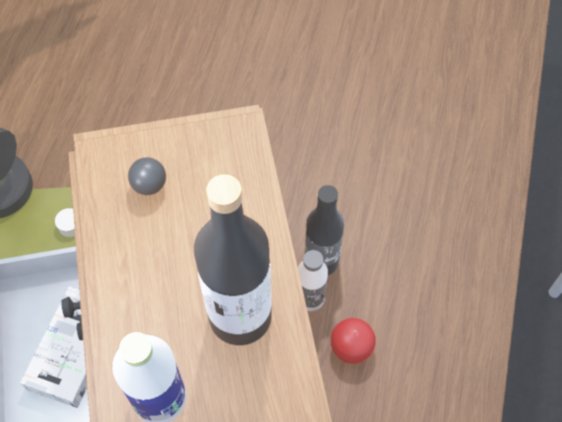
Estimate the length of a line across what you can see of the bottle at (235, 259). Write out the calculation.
Actual size ≈ 7.2 cm
Edges: (195, 261), (268, 258)
Size in pixels = √((268 - 195)² + (261 - 258)²) = 73 px
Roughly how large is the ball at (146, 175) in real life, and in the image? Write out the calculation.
Actual size ≈ 4.6 cm
Edges: (133, 189), (159, 163)
Size in pixels = √((159 - 133)² + (189 - 163)²) = 37 px
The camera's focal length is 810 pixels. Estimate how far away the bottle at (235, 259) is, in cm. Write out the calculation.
Distance from the camera = focal length · actual size / size in pixels = 810 · 7.2 / 73 = 79.9 cm
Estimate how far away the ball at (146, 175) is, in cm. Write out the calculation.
Distance from the camera = focal length · actual size / size in pixels = 810 · 4.6 / 37 = 100.7 cm
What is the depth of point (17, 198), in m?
1.42
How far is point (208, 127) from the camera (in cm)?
110.5
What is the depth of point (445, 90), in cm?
157.1
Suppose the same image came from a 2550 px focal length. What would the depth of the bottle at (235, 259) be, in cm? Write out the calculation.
Distance from the camera = focal length · actual size / size in pixels = 2550 · 7.2 / 73 = 251.5 cm
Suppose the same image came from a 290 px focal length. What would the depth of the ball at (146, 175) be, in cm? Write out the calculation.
Distance from the camera = focal length · actual size / size in pixels = 290 · 4.6 / 37 = 36.1 cm
